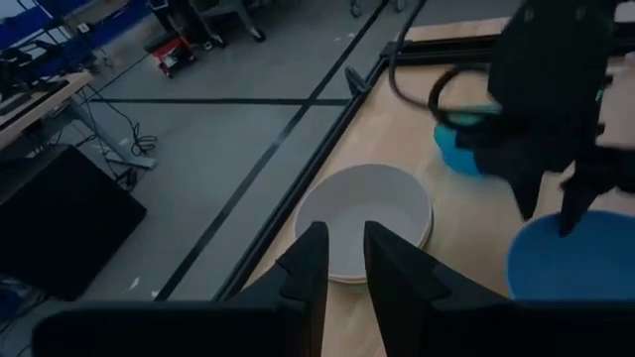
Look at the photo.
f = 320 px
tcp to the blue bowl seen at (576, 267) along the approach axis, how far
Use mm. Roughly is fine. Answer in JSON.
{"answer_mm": 185}
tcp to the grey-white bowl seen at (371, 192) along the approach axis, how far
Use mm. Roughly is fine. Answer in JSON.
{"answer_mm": 334}
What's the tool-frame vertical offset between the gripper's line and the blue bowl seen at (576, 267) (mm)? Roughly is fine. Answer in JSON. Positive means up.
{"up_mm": -141}
